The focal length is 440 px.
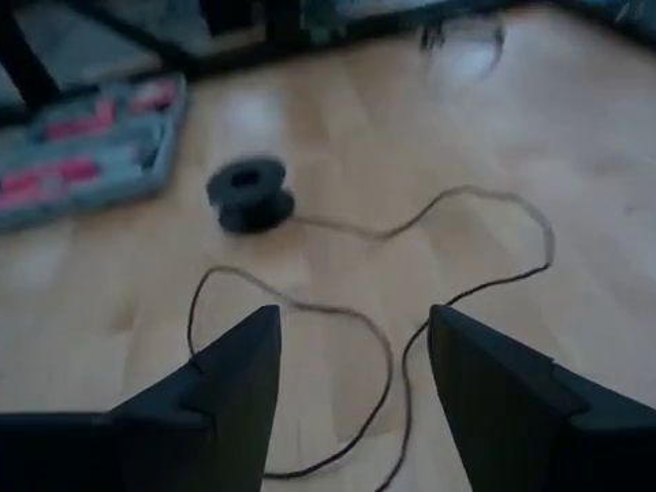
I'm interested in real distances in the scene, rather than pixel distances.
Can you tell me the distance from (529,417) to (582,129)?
1.385ft

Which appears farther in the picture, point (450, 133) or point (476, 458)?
point (450, 133)

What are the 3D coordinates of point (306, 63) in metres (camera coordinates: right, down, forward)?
(-0.031, -0.261, 0.638)

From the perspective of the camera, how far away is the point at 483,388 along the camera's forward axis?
79 mm

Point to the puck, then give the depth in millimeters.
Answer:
(248, 194), 347 millimeters

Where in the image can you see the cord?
(390, 365)

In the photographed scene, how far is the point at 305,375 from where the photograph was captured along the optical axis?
0.260 meters

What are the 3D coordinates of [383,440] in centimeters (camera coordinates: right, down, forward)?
(2.8, 9.8, 22.5)

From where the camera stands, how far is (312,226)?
36.4 cm

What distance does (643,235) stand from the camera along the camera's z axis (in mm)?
304

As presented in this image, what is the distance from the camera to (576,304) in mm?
271

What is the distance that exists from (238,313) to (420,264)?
0.429 feet

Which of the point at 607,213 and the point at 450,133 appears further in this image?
the point at 450,133

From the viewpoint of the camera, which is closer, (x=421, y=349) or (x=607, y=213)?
(x=421, y=349)

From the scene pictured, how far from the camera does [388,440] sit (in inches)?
8.86

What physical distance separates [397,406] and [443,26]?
569mm

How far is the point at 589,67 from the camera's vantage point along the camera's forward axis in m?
0.499

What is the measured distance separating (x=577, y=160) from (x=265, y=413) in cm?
37.9

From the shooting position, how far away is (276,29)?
611 millimetres
